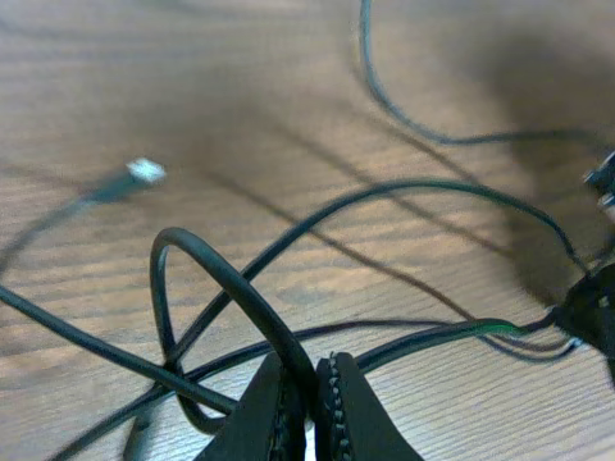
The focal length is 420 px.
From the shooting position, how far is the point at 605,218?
326 millimetres

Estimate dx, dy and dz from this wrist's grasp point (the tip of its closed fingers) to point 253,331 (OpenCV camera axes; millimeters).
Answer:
(-34, 30, 170)

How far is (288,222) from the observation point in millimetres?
282

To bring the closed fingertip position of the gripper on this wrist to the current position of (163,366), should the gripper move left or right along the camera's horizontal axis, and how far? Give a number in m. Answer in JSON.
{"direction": "left", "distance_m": 0.087}

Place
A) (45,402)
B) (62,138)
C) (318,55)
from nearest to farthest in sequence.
(45,402), (62,138), (318,55)

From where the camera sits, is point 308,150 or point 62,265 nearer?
point 62,265

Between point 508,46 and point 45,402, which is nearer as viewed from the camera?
point 45,402

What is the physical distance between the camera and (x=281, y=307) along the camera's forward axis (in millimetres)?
271

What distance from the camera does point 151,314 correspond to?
257 millimetres

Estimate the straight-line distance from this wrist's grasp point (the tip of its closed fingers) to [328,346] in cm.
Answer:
18.2

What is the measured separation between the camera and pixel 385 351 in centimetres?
27.7

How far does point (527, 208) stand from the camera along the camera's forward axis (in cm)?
31.5

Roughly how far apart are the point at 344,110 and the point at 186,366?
0.205 m

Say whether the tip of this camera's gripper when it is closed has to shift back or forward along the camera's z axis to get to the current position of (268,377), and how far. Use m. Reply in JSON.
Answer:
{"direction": "back", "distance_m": 0.017}

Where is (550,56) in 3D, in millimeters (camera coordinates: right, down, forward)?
(205, -147, 347)

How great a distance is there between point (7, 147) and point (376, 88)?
0.253 m

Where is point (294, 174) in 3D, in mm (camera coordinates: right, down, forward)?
(-9, -39, 289)

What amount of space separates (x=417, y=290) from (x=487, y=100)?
6.45 inches

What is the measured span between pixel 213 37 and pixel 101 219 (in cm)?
15.0

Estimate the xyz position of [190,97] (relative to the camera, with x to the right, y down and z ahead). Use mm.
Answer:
(-81, -92, 287)

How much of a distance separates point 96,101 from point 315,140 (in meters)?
0.149

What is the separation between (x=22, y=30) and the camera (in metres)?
0.276

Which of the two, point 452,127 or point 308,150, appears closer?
point 308,150

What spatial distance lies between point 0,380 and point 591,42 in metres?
0.506

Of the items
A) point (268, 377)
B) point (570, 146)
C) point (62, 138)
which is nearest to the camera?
point (268, 377)

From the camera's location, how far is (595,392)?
29.7 cm

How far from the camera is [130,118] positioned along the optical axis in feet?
0.910
